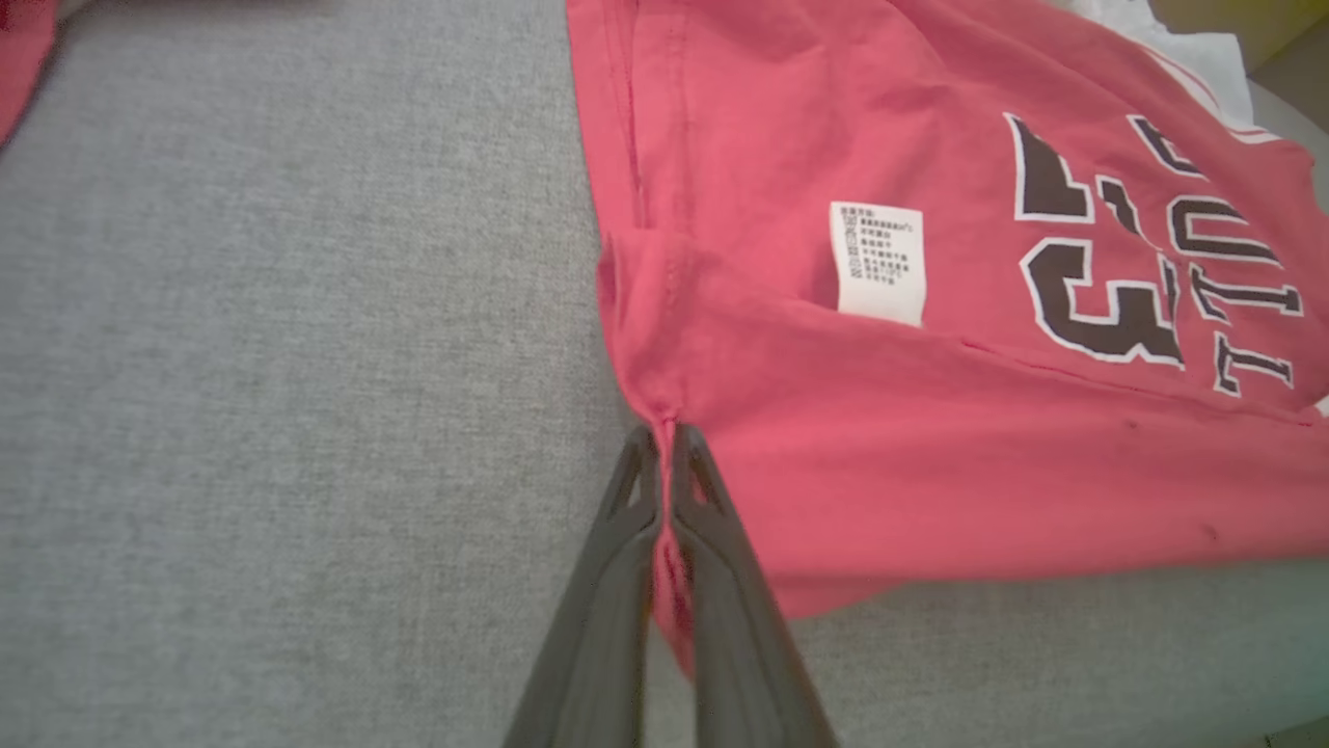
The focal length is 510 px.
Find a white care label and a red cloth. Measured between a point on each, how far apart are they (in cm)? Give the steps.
White care label: pixel (876, 260), depth ≈ 13.0 cm
Red cloth: pixel (936, 447), depth ≈ 13.3 cm
Offset in the image plane ≈ 5.2 cm
Depth offset = 13.3 − 13.0 = 0.3 cm
Total distance = √(offset in the image plane² + depth offset²) = √(5.2² + 0.3²) = 5.2 cm
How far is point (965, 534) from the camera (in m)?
0.129
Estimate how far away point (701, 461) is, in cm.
9.2
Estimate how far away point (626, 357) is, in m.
0.105
